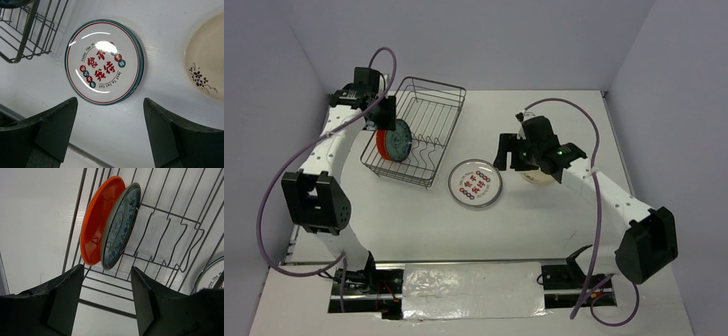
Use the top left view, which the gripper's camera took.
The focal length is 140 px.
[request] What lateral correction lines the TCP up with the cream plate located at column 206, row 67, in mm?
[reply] 166 mm to the right
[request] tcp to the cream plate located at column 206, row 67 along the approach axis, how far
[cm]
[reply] 9.5 cm
